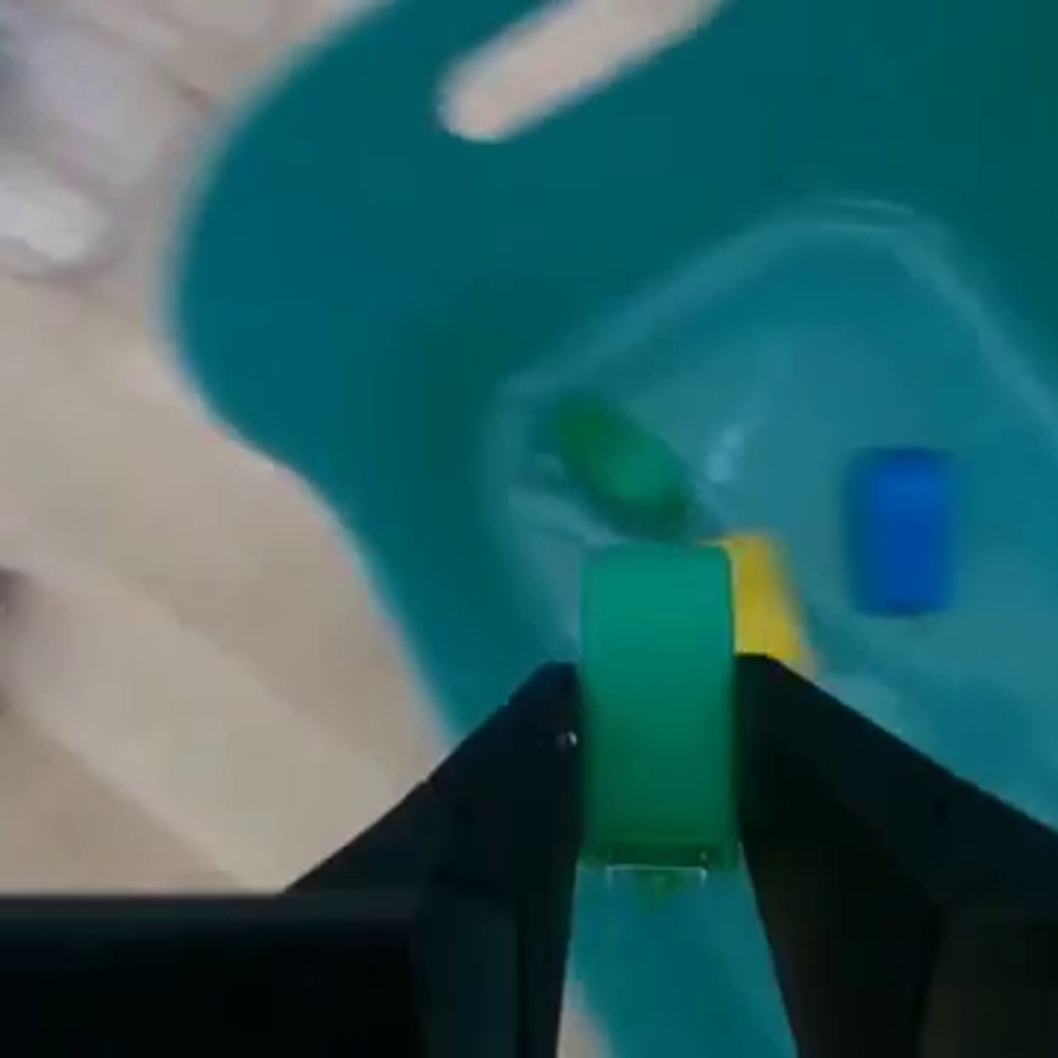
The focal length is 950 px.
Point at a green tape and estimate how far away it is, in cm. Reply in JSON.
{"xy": [656, 692], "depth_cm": 10.1}
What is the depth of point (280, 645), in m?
0.265
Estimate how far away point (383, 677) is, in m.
0.258
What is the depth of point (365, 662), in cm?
26.0
